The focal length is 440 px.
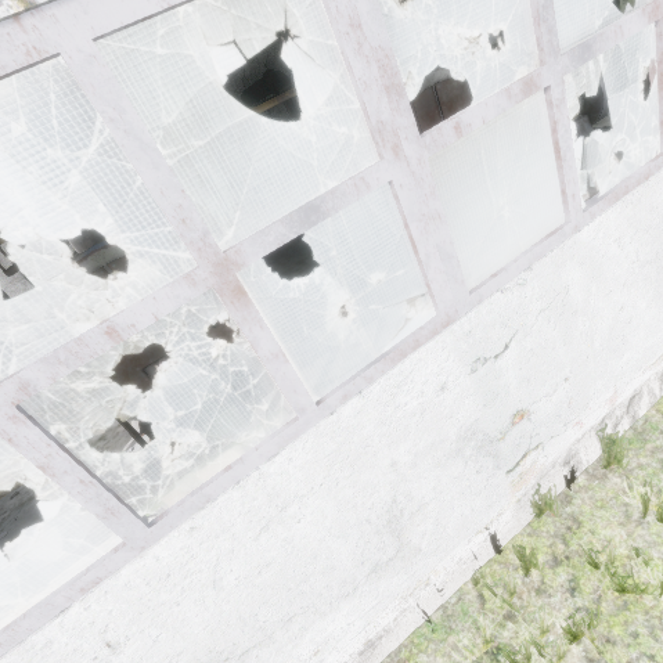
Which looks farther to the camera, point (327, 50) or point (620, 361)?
point (327, 50)

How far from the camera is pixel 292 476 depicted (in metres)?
3.08

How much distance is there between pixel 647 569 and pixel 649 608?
1.13 ft

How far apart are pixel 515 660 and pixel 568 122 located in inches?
176

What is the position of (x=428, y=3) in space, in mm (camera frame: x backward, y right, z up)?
(-21684, 4651, 15296)

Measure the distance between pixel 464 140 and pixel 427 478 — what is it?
9.35 metres

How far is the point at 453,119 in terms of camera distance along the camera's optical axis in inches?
117

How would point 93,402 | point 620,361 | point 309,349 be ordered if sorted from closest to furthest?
1. point 620,361
2. point 93,402
3. point 309,349

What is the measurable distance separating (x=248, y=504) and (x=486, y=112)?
3.11 meters

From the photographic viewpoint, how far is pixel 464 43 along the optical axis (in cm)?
2296

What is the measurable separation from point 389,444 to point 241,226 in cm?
1708

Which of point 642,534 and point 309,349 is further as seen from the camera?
point 309,349

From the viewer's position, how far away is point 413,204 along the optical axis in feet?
9.80

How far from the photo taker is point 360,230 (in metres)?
14.3

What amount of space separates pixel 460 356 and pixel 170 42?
538 inches

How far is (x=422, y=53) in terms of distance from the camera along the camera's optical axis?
2216cm

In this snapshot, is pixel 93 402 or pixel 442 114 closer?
pixel 93 402

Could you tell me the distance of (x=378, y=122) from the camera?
2.75 metres

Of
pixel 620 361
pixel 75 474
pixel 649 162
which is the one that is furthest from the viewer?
pixel 620 361

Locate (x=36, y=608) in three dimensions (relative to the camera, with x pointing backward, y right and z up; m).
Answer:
(-2.61, -1.72, -1.63)

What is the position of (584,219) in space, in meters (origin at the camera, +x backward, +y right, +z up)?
(-3.74, 2.19, 0.95)

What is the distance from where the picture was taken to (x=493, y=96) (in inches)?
120

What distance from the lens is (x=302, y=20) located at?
1959cm
